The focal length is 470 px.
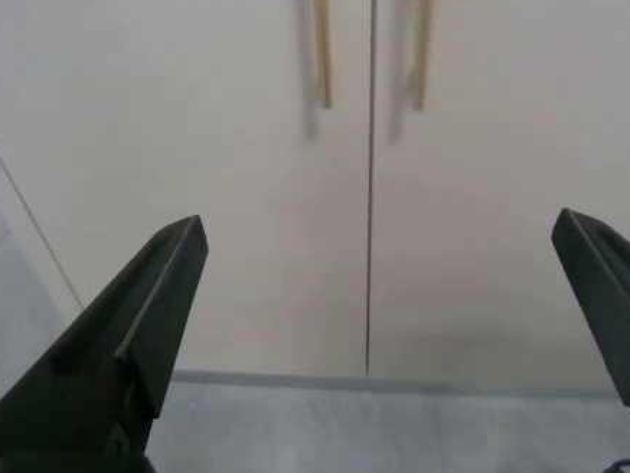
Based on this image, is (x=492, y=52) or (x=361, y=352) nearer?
(x=492, y=52)

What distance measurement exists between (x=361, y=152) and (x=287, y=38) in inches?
5.28

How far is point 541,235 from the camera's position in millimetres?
540

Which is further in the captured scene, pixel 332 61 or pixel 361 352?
pixel 361 352

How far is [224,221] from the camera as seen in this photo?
57.5 centimetres

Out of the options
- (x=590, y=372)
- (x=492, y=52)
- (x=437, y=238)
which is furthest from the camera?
(x=590, y=372)

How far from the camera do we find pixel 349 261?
0.600 metres

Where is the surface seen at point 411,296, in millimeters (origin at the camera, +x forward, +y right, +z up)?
(633, 134, -82)

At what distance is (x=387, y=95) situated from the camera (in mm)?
453

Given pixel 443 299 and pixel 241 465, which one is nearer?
pixel 443 299

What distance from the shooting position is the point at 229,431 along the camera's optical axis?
83.9 centimetres

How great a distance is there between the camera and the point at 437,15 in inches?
15.72

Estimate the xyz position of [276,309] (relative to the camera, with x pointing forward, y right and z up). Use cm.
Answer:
(67.5, -5.4, -10.5)

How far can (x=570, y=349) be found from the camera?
68.0 centimetres

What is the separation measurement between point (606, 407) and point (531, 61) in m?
0.694

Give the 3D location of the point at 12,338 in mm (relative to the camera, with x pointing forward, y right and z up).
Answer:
(623, -389, -132)

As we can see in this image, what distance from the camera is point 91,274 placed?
0.655 meters

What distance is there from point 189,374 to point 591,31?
74.5cm

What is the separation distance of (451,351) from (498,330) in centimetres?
8.1

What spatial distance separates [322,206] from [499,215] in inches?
8.09

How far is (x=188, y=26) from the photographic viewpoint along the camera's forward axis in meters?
0.431

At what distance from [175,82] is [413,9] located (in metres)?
0.233

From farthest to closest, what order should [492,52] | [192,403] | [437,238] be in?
[192,403] → [437,238] → [492,52]
